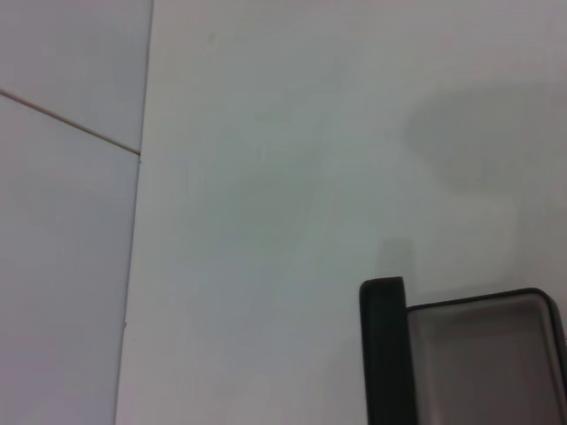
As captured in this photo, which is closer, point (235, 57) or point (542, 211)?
point (542, 211)

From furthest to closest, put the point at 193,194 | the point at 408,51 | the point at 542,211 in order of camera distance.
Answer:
1. the point at 193,194
2. the point at 408,51
3. the point at 542,211

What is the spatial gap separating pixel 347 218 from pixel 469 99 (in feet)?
0.285

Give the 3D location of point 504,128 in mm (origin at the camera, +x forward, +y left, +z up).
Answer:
(256, -107, 41)

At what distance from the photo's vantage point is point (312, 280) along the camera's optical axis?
304 millimetres

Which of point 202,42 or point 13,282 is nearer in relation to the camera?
point 13,282

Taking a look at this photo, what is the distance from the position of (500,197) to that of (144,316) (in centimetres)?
24.7

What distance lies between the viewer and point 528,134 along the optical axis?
0.249 meters

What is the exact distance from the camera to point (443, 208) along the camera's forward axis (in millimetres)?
267

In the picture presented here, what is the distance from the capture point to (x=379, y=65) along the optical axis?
1.022 feet

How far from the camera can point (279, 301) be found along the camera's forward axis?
0.314m

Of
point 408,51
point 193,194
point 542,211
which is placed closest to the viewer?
point 542,211

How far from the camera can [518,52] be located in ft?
0.860

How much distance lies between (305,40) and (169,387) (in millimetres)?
241

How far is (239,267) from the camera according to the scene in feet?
1.112

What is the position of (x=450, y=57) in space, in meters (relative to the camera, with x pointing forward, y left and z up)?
(0.285, -0.090, 0.083)

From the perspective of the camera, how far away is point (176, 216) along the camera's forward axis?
388 millimetres

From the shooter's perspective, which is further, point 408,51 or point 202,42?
point 202,42

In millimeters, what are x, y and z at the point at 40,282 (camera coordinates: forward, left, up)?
(340, 148, -43)

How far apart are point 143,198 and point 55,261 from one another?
85 millimetres

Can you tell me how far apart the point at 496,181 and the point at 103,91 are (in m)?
0.290

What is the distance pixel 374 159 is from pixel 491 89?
0.222 ft

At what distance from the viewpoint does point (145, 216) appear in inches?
15.98
